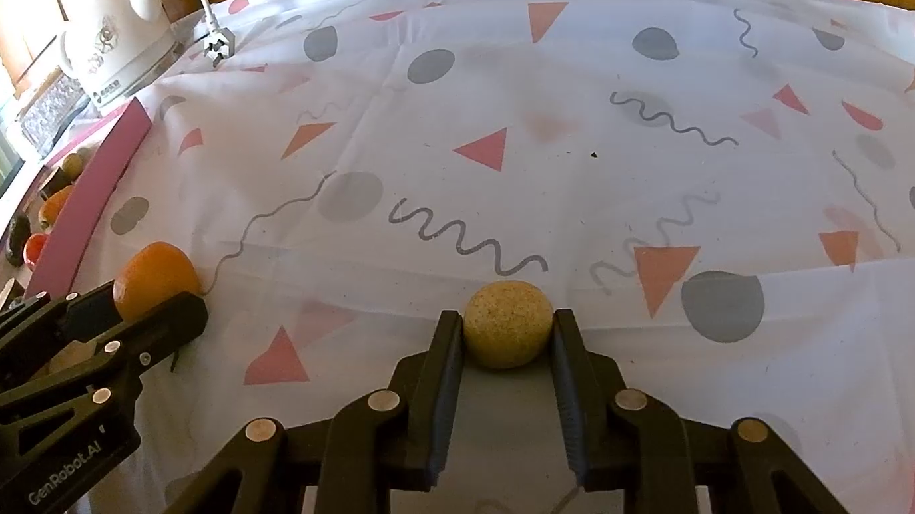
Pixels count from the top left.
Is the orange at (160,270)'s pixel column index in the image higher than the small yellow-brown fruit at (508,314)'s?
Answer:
no
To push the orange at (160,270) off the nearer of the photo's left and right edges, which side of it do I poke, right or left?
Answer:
right
